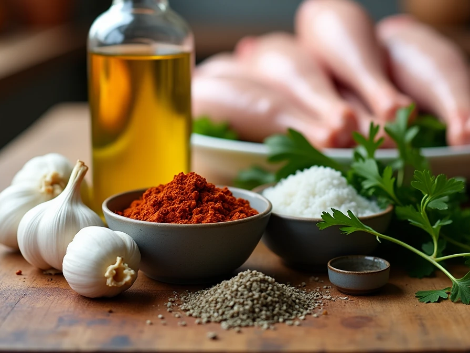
Operator: In this picture, how far from the camera is the gray ceramic bowl at (191, 241) in m? A rough figure will do. Tell me briefly.
Robot: Maybe 0.73 meters.
Operator: dist the glass olive oil bottle at (139, 75) to the gray ceramic bowl at (191, 241) in m? A rough figure will do. Tell me briefly.
Robot: That's roughly 0.17 meters.
Operator: For this image, determine the depth of the pile of ground black pepper. In m, please. A rough figure will do. Tell me briefly.
Robot: It's roughly 0.70 meters from the lens.
Operator: Tell me the distance between the pile of ground black pepper at (250, 302) and the bowl of coarse salt at (307, 214). In m, please. A rough figure will do. Tell me briefly.
Robot: The distance is about 0.10 meters.
